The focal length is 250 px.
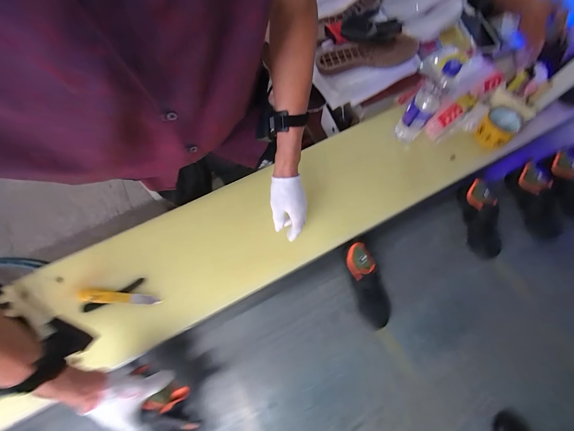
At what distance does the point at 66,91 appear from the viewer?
0.21 meters

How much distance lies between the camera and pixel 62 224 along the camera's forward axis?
1342 mm

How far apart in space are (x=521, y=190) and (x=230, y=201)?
780 mm

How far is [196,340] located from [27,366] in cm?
31.5

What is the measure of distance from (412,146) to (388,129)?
0.267ft

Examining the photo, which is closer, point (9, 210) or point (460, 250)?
point (460, 250)

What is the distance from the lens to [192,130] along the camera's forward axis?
0.34m

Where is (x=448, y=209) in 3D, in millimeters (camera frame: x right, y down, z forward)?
(423, -16, 669)

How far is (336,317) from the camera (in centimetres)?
60.1

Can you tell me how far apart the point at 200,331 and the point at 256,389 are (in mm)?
183

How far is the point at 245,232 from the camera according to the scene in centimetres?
74.5

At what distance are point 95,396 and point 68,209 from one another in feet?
4.49

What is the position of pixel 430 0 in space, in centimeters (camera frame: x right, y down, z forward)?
(44.9, -67.2, 79.7)

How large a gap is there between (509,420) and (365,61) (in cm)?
90.9

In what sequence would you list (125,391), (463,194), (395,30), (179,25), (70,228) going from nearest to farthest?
(179,25) < (125,391) < (463,194) < (395,30) < (70,228)

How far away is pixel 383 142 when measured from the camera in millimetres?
715

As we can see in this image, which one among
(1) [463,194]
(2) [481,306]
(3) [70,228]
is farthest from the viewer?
(3) [70,228]

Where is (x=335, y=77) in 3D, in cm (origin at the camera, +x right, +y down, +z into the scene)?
(13.5, -38.6, 71.5)

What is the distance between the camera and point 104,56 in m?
0.19

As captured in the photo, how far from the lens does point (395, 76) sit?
727 mm

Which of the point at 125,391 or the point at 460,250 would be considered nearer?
the point at 125,391

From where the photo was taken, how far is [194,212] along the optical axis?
0.73m

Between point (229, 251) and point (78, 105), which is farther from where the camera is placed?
point (229, 251)
